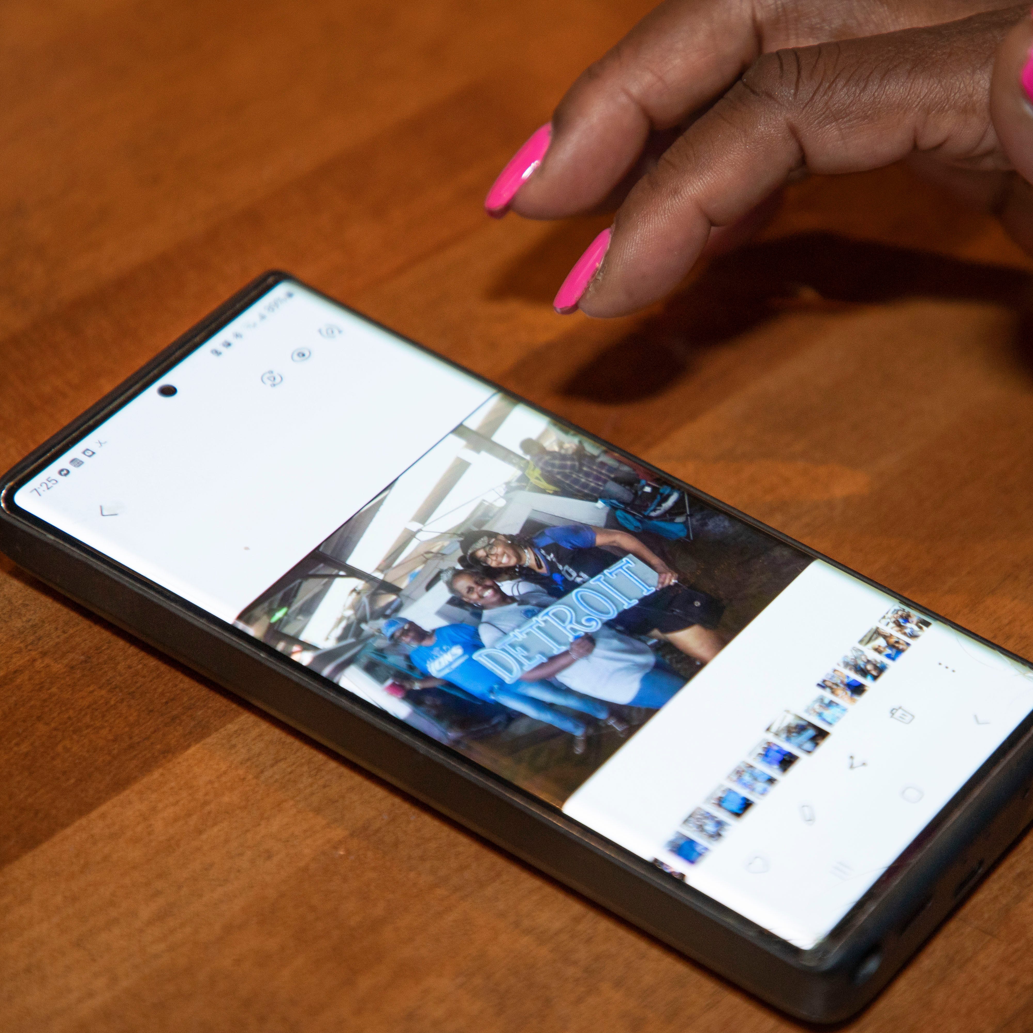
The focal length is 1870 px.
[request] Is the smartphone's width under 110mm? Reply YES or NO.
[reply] YES
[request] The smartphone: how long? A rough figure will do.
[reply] 168mm
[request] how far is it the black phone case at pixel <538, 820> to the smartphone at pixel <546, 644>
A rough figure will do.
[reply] 32mm
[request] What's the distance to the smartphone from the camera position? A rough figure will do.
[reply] 306mm
